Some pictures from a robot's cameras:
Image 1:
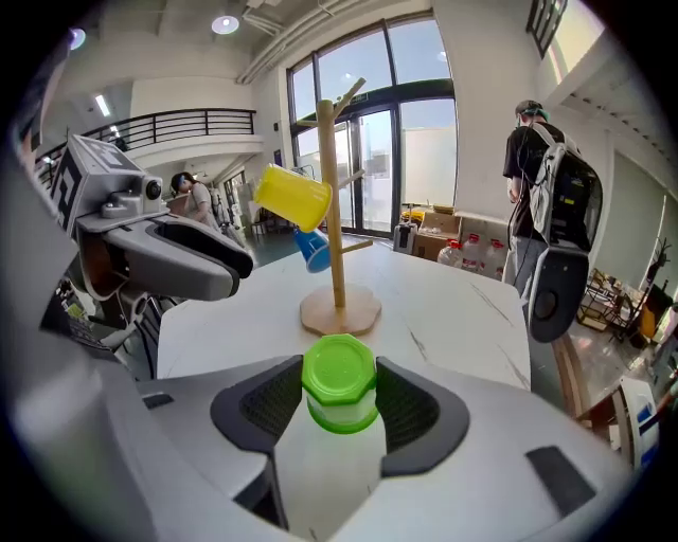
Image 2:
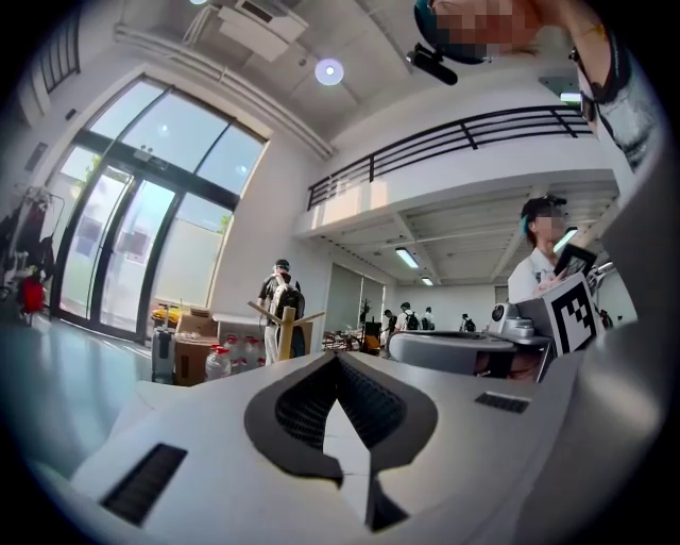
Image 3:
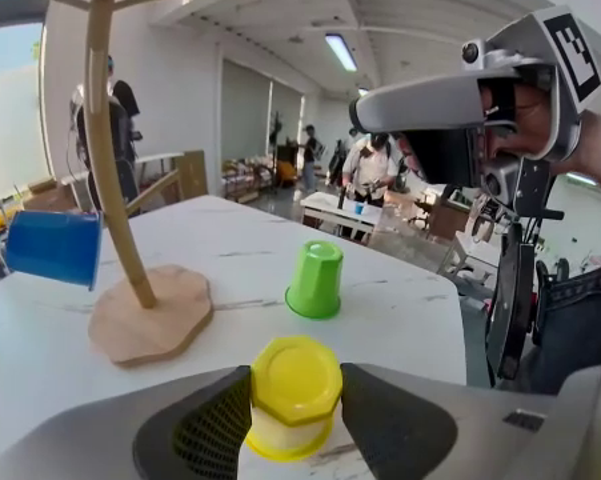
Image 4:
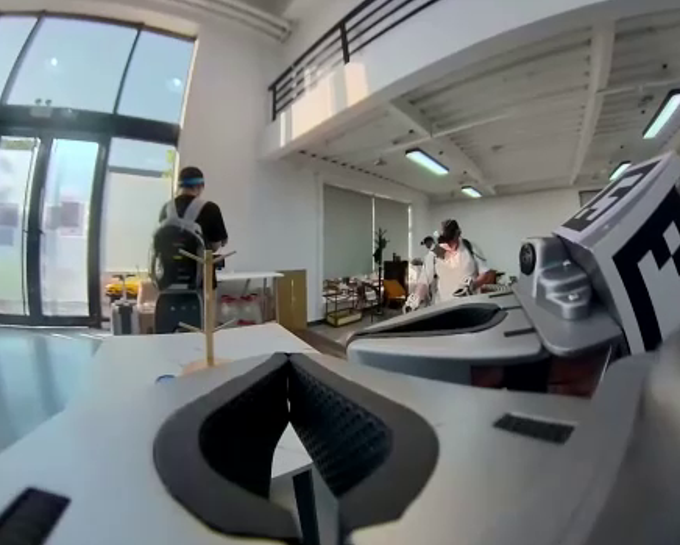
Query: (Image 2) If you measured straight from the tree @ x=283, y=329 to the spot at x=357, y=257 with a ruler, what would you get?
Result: 4.60 m
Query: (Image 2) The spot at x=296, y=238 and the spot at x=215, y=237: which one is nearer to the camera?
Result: The spot at x=215, y=237
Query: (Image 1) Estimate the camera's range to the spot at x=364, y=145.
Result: 2.40 m
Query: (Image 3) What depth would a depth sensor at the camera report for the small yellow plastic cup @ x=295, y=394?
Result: 0.08 m
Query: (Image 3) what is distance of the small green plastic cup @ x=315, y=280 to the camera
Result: 0.21 m
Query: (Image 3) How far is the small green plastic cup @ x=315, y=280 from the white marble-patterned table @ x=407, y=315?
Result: 0.15 m
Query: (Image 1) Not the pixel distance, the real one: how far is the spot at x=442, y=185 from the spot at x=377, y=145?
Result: 1.29 m
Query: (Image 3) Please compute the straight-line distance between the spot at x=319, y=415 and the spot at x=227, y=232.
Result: 0.38 m
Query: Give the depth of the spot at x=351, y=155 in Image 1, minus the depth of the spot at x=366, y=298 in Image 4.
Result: -2.33 m
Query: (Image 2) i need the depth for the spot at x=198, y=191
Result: 2.01 m
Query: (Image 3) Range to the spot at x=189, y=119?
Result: 2.46 m
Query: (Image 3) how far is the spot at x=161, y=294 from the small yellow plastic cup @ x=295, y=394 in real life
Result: 0.22 m
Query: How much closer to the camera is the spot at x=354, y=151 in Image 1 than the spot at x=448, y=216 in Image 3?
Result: 0.93 m
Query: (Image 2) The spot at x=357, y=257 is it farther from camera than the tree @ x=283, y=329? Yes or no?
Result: Yes
